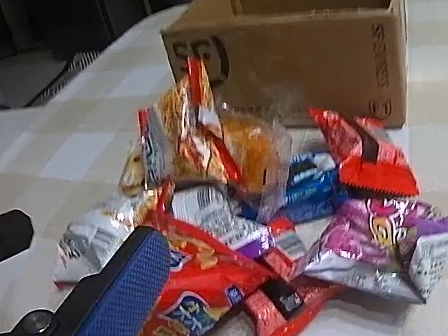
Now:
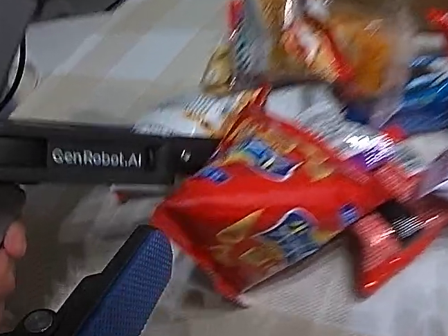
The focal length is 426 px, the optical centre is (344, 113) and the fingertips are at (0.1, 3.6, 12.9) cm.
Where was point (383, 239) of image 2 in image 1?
[268, 314]
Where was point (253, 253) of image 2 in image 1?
[161, 330]
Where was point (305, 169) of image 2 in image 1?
[194, 260]
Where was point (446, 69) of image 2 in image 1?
[325, 163]
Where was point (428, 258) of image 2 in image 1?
[316, 327]
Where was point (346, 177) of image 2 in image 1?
[235, 264]
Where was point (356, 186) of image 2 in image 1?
[243, 271]
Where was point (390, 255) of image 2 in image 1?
[278, 327]
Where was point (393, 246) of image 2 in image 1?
[279, 319]
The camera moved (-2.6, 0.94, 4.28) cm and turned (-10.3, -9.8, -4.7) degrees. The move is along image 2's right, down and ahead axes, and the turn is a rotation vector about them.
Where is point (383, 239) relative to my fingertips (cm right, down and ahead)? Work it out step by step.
Same point in image 1: (268, 314)
Lens distortion: too large to triangulate
Estimated depth ~ 19.0 cm
Right of the camera ~ 1.8 cm
Down from the camera ~ 5.8 cm
From the fingertips = (right, down, depth) - fingertips = (1.8, 5.8, 19.0) - (0.1, 3.6, 12.9) = (1.7, 2.2, 6.1) cm
Between the fingers? no
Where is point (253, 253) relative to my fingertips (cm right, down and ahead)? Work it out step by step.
Same point in image 1: (161, 330)
Lens distortion: too large to triangulate
Estimated depth ~ 16.7 cm
Right of the camera ~ -3.8 cm
Down from the camera ~ 5.8 cm
From the fingertips = (right, down, depth) - fingertips = (-3.8, 5.8, 16.7) - (0.1, 3.6, 12.9) = (-3.9, 2.2, 3.8) cm
Between the fingers? no
